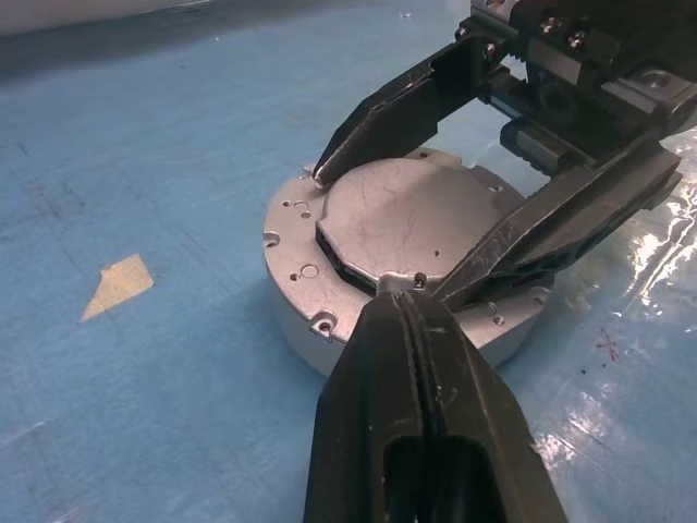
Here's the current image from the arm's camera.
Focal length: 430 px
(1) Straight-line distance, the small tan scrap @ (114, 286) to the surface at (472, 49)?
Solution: 6.5 inches
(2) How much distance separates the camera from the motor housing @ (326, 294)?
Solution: Roughly 4.8 inches from the viewpoint.
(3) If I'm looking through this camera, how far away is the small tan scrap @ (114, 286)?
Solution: About 7.0 inches from the camera.
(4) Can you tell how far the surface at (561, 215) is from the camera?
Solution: Roughly 4.4 inches from the viewpoint.
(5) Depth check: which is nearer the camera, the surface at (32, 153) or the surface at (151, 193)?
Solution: I'd say the surface at (151, 193).
